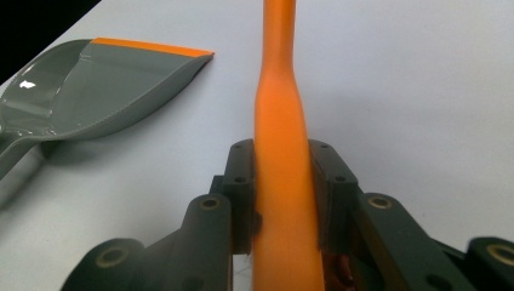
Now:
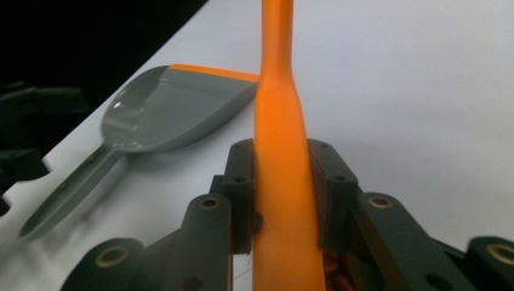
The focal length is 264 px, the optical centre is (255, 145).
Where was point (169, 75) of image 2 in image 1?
[92, 51]
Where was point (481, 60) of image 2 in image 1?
[418, 37]
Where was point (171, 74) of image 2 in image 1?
[95, 50]
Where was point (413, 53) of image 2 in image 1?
[358, 30]
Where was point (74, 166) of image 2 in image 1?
out of view
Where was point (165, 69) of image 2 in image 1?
[87, 44]
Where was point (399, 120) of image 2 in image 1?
[349, 95]
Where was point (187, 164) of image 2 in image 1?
[121, 152]
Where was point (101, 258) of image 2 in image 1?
on the gripper
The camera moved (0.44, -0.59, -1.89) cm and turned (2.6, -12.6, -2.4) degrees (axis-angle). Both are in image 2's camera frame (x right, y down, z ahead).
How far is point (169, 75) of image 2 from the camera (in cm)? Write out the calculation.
Same point in image 1: (92, 51)
Lens distortion: small
Without the rotation = (92, 51) rotated by (-2.6, 12.6, 2.4) degrees = (169, 68)
Shift in y = 68 - 75 = -7 px, too small to triangulate
Depth by eye ≈ 36.0 cm
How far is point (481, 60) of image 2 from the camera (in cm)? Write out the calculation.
Same point in image 1: (418, 37)
Lens distortion: small
Without the rotation = (418, 37) rotated by (-2.6, 12.6, 2.4) degrees = (513, 41)
Shift in x = 513 - 481 = 32 px
Pixels from centre = 513 - 255 = 258 px
Depth = (focal length * move right - pixels from centre * move ahead) / shift = (264 * 0.44 - 258 * (-1.89)) / 32 = (116.16 - (-487.62)) / 32 = 603.78 / 32 = 18.9 cm
